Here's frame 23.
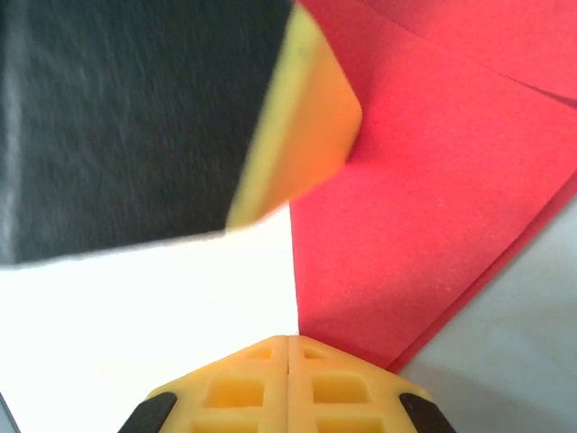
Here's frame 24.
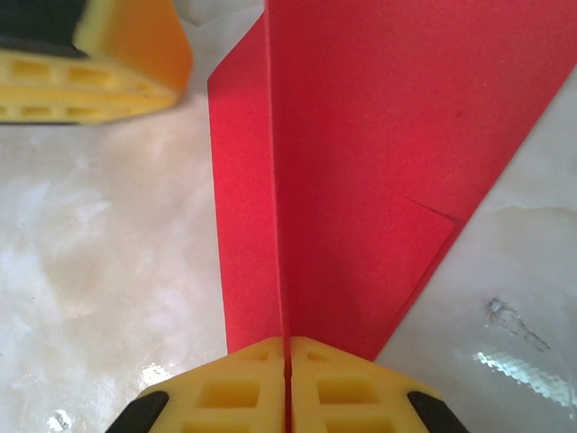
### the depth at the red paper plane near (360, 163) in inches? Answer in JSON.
{"value_in": 4.0}

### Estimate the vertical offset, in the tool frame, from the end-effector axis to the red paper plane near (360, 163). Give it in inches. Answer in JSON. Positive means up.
{"up_in": 1.7}

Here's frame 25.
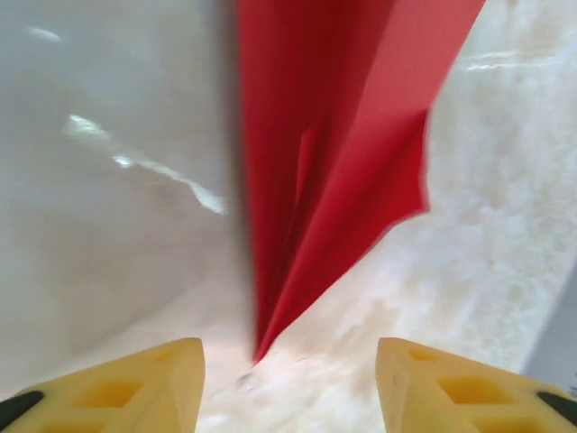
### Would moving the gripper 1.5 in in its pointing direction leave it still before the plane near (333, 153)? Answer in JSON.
{"value": true}

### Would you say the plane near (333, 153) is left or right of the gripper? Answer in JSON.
{"value": "right"}

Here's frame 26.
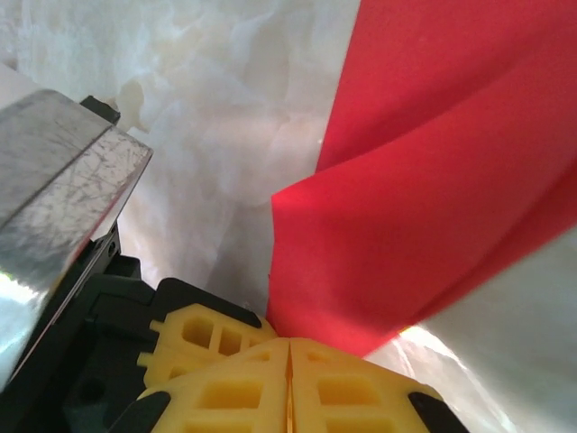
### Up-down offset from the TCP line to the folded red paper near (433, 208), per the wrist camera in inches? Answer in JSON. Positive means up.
{"up_in": 1.4}

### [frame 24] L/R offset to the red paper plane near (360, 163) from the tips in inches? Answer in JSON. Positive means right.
{"right_in": 0.8}

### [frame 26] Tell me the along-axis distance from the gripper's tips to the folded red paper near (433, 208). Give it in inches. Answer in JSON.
{"value_in": 0.6}

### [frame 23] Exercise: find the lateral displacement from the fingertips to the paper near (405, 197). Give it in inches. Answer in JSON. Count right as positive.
{"right_in": 1.0}

